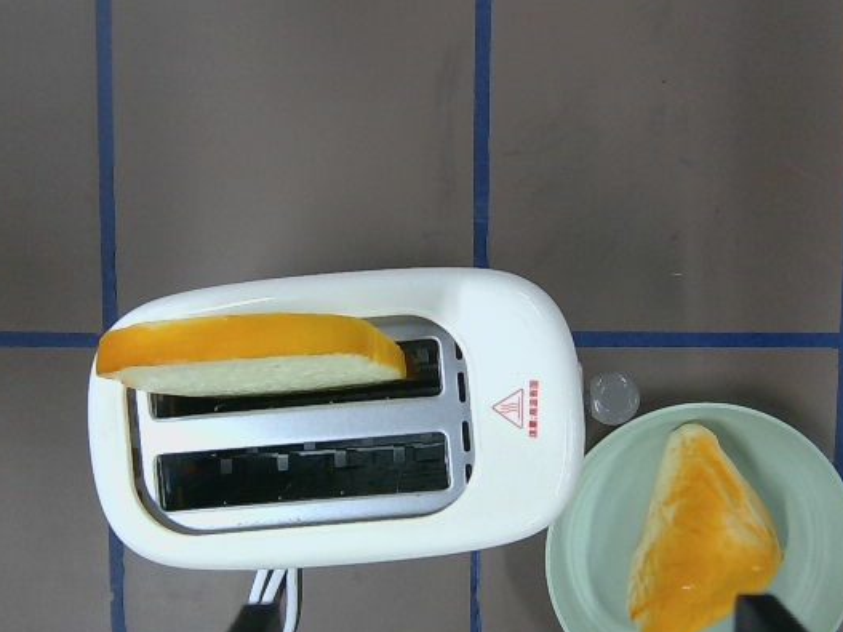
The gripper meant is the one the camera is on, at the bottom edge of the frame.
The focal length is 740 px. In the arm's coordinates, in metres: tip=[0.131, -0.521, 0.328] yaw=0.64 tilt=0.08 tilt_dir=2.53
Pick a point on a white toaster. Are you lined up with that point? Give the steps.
White toaster: at (512, 503)
Where the gripper would land: (486, 471)
Gap right in the image ≈ 0.011 m
Gap up in the image ≈ -0.015 m
Image right, in the arm's axes = (cos(yaw), sin(yaw)) = (cos(0.64), sin(0.64)) = (0.802, 0.597)
Image up, in the arm's axes = (-sin(yaw), cos(yaw)) = (-0.597, 0.802)
Move = gap right × image right + gap up × image up = 0.011 × (0.802, 0.597) + (-0.015) × (-0.597, 0.802) = (0.018, -0.005) m
Target = tip + move = (0.131, -0.521) + (0.018, -0.005) = (0.149, -0.526) m
Distance to move = √(0.018² + (-0.005)²) = 0.019 m
Lined up (within 0.02 m)? 0.019 < 0.02, so yes
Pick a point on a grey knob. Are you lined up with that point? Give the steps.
Grey knob: at (615, 394)
Where the gripper would land: (486, 471)
Gap right in the image ≈ 0.060 m
Gap up in the image ≈ 0.032 m
Image right, in the arm's axes = (cos(yaw), sin(yaw)) = (cos(0.64), sin(0.64)) = (0.802, 0.597)
Image up, in the arm's axes = (-sin(yaw), cos(yaw)) = (-0.597, 0.802)
Move = gap right × image right + gap up × image up = 0.060 × (0.802, 0.597) + 0.032 × (-0.597, 0.802) = (0.029, 0.061) m
Target = tip + move = (0.131, -0.521) + (0.029, 0.061) = (0.160, -0.460) m
Distance to move = √(0.029² + 0.061²) = 0.068 m
Lined up (within 0.02 m)? 0.068 ≥ 0.02, so no
